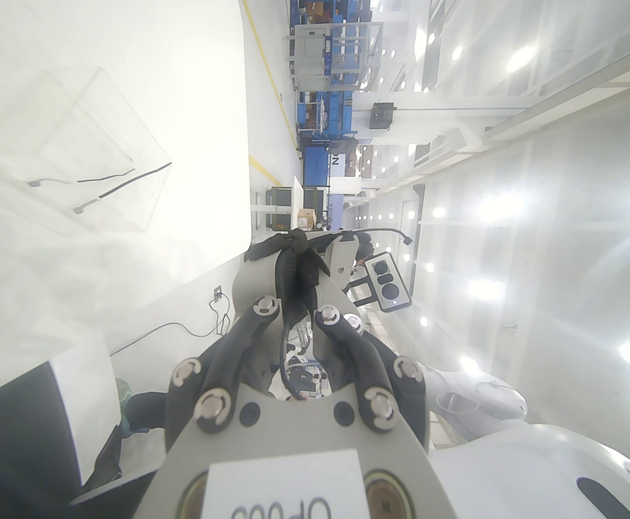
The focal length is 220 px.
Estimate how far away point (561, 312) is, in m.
3.206
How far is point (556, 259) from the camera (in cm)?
331.2
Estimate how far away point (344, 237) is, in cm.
14.9
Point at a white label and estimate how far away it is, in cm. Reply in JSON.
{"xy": [322, 485], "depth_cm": 4.5}
